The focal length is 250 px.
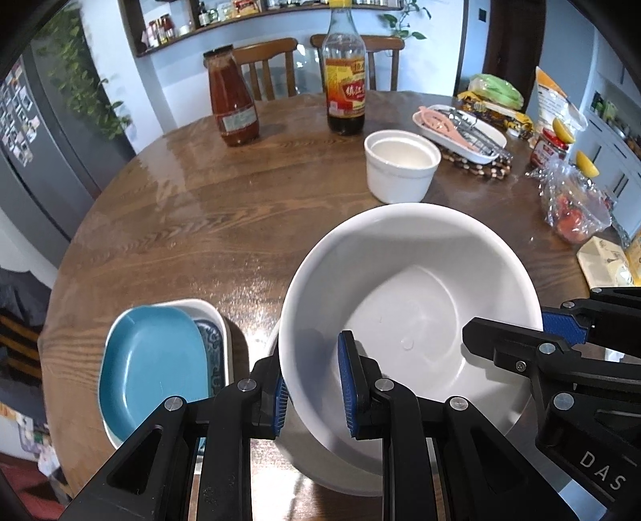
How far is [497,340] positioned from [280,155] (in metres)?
0.35

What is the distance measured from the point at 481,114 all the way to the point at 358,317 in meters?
0.61

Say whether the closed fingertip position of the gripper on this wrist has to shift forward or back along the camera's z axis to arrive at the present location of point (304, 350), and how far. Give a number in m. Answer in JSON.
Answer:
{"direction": "back", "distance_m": 0.034}

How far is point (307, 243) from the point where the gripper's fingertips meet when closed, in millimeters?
133

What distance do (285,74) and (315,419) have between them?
1.33 m

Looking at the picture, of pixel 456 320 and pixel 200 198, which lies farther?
pixel 200 198

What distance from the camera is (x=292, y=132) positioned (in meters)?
0.38

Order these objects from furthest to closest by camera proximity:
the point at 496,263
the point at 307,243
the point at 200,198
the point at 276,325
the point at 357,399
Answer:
the point at 200,198, the point at 307,243, the point at 276,325, the point at 496,263, the point at 357,399

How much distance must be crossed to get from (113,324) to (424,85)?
1.64m

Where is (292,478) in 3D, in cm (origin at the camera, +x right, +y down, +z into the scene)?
(-1.9, 15.5, 13.8)

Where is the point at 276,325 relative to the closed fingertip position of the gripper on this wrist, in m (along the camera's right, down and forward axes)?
(-0.032, 0.006, 0.057)

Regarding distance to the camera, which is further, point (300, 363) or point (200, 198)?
point (200, 198)

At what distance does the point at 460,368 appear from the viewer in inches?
4.39

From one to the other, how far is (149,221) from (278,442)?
327 mm

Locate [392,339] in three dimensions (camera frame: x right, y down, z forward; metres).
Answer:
(0.040, 0.035, 0.125)

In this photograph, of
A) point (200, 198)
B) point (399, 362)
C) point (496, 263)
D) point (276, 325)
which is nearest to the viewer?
point (496, 263)

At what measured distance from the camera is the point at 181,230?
27.4 centimetres

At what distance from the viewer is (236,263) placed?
0.791 ft

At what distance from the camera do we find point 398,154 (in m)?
0.26

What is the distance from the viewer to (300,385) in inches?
3.28

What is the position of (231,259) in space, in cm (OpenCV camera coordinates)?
(-9.0, -1.5, 24.4)

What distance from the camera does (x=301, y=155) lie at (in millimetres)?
332

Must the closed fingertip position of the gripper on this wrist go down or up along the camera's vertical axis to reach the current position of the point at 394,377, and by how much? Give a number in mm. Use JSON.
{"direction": "down", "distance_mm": 20}

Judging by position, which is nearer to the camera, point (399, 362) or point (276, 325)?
point (399, 362)

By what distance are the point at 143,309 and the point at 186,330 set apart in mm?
59

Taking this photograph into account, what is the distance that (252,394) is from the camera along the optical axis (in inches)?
2.84

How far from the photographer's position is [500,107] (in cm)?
37.2
